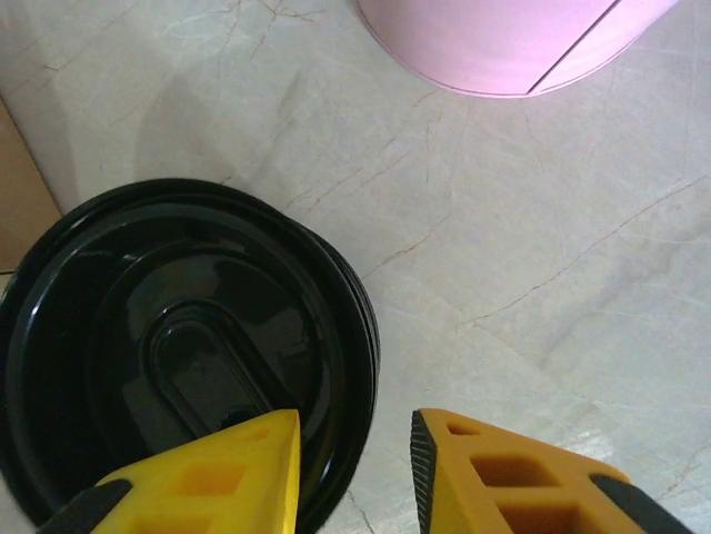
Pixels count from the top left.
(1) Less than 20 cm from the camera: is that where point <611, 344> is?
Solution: Yes
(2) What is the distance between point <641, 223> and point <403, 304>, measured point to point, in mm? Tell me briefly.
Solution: The Euclidean distance from point <641, 223> to point <403, 304> measures 81 mm.
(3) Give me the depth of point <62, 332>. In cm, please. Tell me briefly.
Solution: The distance between the lens and point <62, 332> is 10.1 cm.
